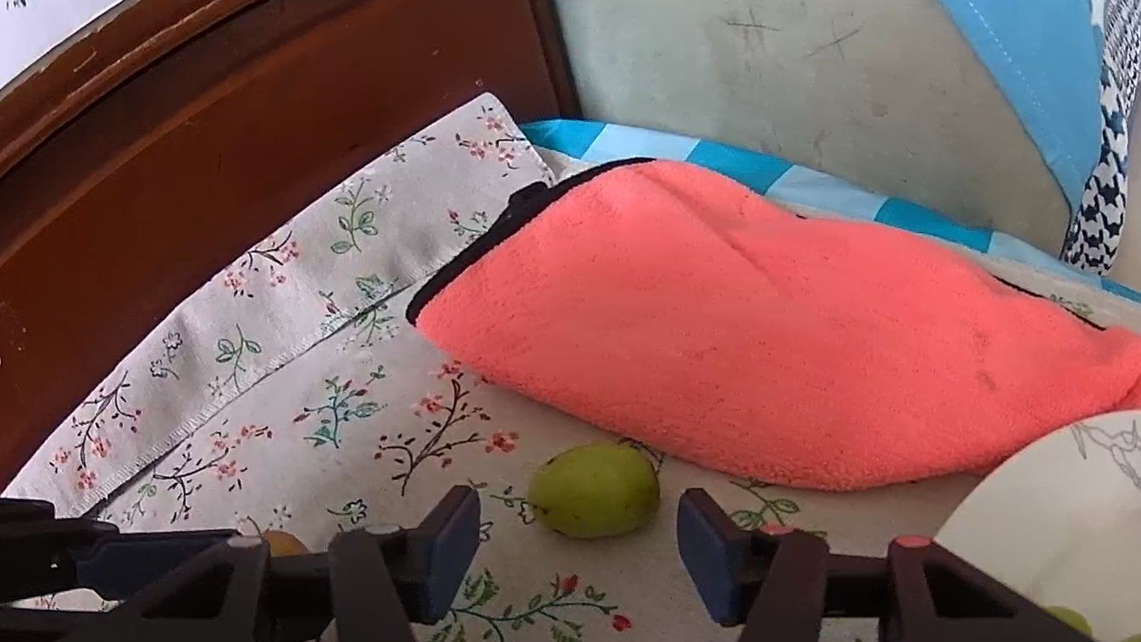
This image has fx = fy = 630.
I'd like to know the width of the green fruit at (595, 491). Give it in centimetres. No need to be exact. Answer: about 3 cm
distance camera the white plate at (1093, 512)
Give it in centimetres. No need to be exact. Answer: about 13 cm
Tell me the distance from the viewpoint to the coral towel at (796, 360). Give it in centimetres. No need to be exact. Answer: about 18 cm
